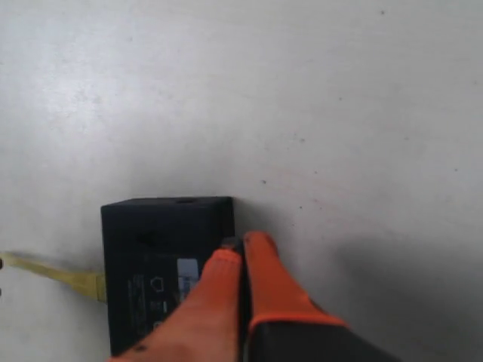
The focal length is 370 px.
fingertips—the black network box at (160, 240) distance?
Answer:
0.050 metres
